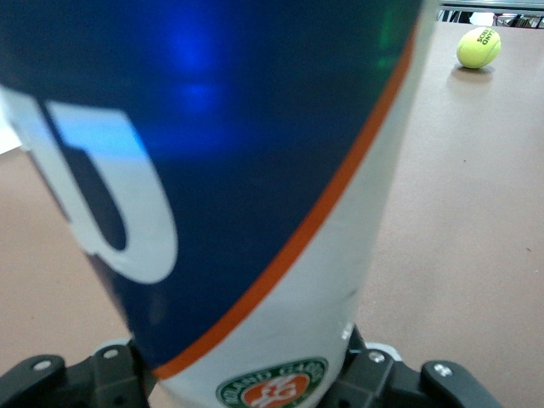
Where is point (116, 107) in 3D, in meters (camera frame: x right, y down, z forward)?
(-0.019, -0.012, 0.040)

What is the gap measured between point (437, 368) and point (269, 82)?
0.105 m

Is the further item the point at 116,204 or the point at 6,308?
the point at 6,308

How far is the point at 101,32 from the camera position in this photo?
0.036m

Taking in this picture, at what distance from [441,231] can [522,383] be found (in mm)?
130

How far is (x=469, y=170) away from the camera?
36.7 centimetres

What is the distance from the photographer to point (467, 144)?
41.3 cm

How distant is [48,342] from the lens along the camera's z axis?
0.220 metres

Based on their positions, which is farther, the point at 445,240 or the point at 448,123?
the point at 448,123

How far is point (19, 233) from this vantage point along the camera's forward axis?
0.994 ft

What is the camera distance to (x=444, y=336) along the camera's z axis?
0.218 metres

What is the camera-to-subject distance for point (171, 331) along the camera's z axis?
2.64 inches

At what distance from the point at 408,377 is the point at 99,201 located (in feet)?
0.351

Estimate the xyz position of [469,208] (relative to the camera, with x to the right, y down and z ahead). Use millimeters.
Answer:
(189, 1, 317)

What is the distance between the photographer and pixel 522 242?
11.09 inches

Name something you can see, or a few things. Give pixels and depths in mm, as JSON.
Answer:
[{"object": "can", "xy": [255, 196], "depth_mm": 47}]

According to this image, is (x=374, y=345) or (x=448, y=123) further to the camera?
(x=448, y=123)

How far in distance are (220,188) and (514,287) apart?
0.927 feet
